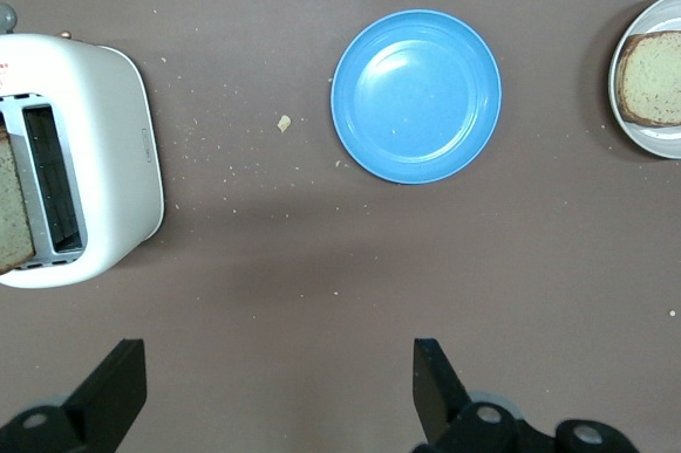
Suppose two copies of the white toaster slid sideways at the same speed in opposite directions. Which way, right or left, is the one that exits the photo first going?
Left.
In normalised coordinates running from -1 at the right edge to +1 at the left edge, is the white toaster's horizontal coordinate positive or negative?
Positive.
